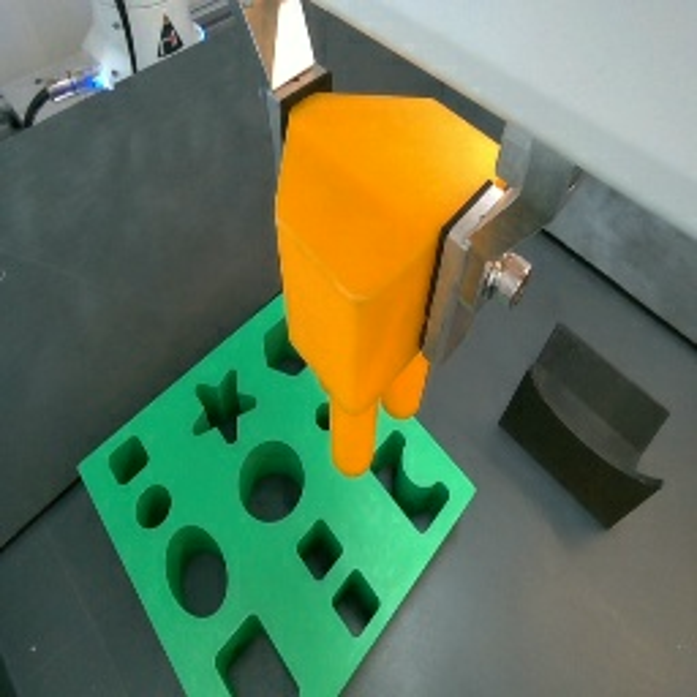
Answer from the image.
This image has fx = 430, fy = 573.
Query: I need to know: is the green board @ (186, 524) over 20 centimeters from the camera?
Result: Yes.
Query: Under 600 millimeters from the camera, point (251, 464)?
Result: Yes.
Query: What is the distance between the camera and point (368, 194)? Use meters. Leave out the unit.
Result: 0.118
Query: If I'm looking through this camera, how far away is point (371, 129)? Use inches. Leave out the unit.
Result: 5.2
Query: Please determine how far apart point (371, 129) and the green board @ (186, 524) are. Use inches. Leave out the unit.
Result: 10.8
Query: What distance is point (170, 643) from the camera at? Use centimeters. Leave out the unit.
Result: 28.7
